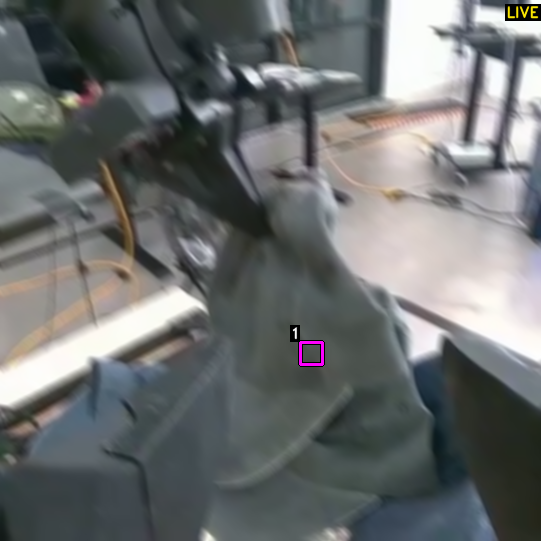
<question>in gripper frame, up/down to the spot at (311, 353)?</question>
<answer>3.6 inches down</answer>
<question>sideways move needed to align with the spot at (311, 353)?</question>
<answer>0.1 inches left</answer>
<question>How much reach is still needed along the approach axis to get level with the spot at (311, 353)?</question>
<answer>About 6.0 inches</answer>
